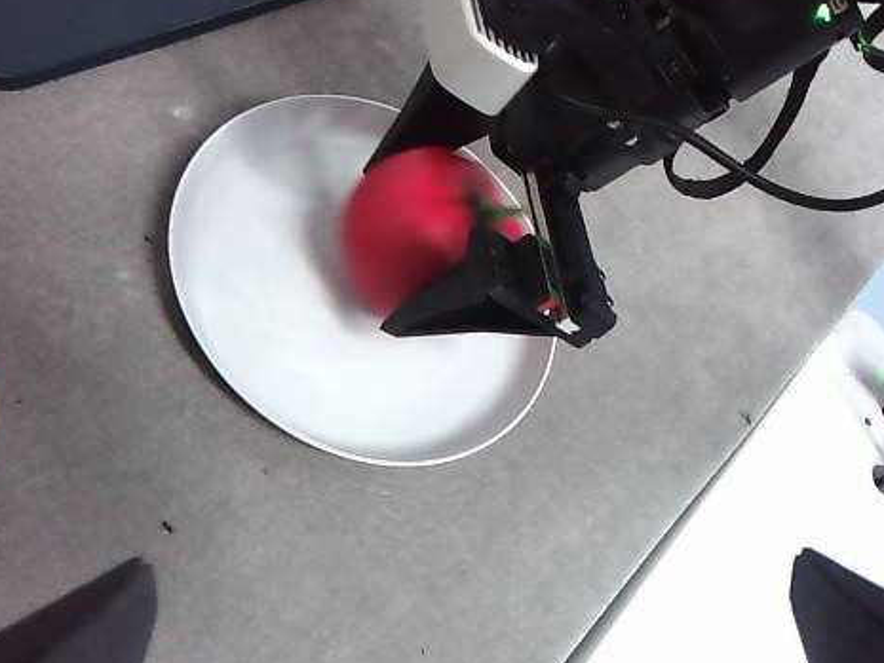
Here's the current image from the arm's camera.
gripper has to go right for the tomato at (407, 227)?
no
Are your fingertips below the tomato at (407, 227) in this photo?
yes
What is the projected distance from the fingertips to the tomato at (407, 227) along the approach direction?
23.8 cm
